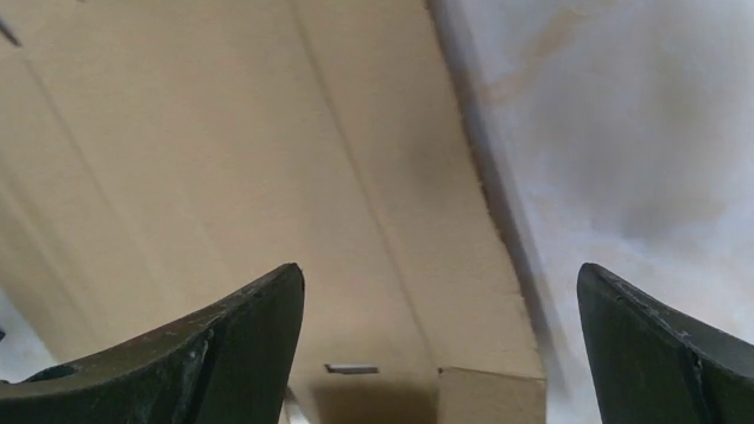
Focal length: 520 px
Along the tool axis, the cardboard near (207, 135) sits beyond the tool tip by 71 mm.
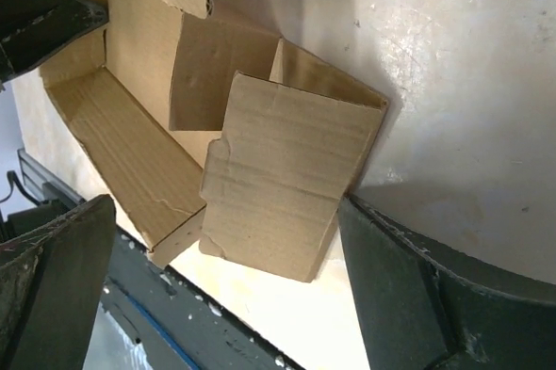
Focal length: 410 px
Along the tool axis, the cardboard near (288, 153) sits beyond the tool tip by 8 mm.
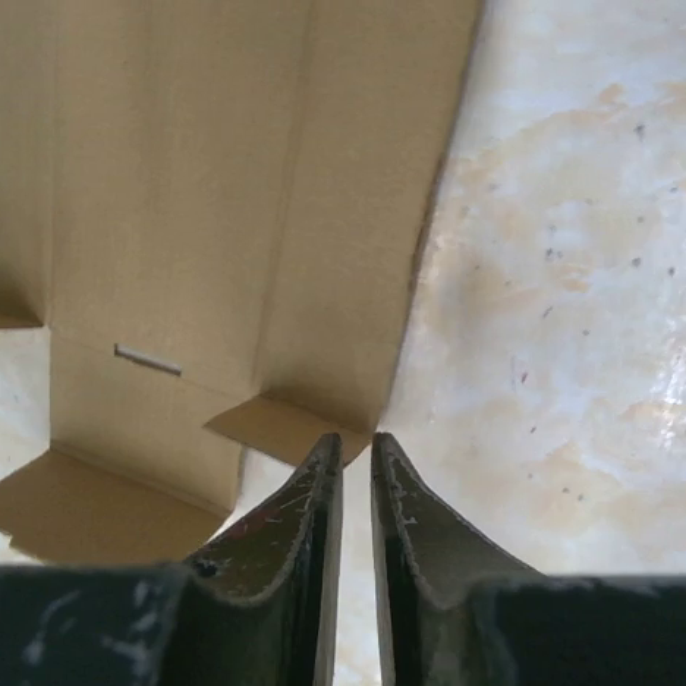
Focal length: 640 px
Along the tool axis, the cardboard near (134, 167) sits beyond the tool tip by 111 mm.
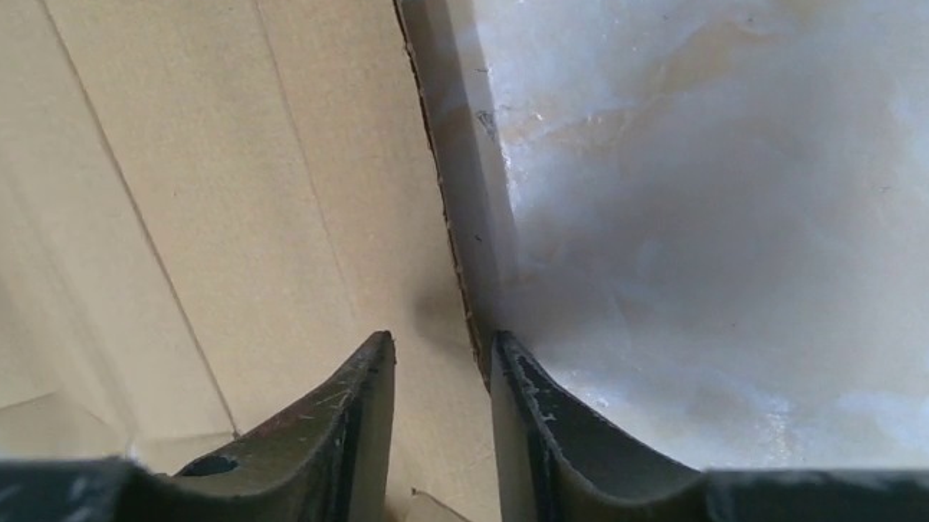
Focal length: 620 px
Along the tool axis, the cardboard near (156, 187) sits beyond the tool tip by 52 mm.
